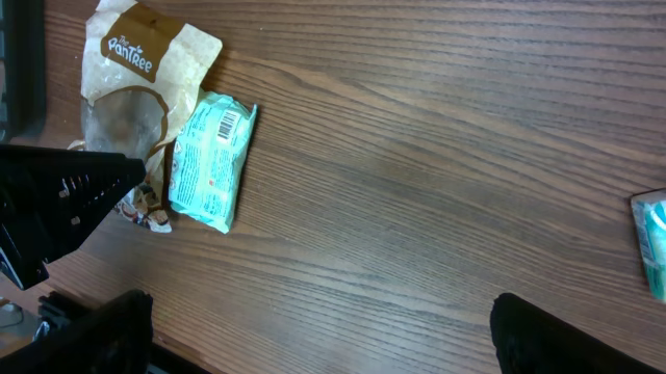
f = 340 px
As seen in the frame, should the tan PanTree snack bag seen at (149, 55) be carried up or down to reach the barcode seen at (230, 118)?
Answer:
down
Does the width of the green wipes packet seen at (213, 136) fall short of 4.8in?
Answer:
Yes
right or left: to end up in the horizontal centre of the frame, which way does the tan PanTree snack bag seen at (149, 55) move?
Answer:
right
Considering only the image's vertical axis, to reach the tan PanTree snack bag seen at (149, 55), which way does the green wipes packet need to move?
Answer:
up
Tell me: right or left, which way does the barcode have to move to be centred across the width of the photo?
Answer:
right
